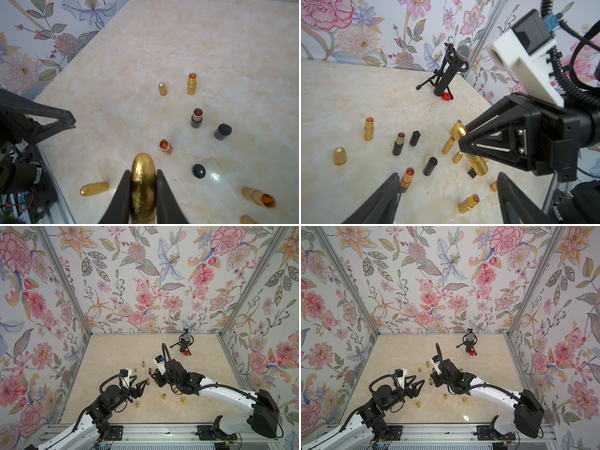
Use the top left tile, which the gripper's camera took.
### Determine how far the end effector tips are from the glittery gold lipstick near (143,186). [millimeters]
roughly 16mm

